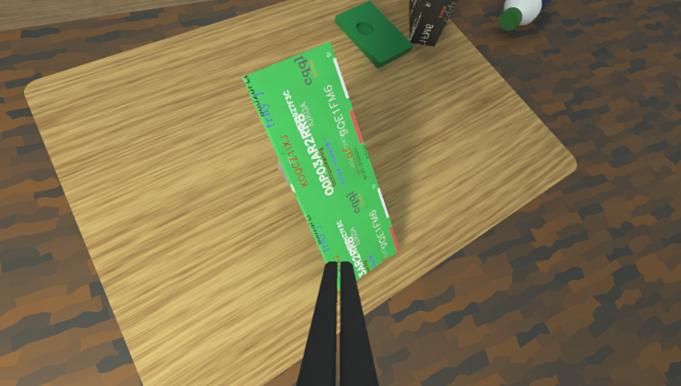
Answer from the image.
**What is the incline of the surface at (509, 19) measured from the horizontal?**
90°

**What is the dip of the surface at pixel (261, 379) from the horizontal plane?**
1°

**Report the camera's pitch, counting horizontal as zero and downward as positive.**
66°

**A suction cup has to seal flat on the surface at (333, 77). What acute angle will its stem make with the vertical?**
40°

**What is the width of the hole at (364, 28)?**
26 mm

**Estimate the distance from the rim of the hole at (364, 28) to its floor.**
6 mm

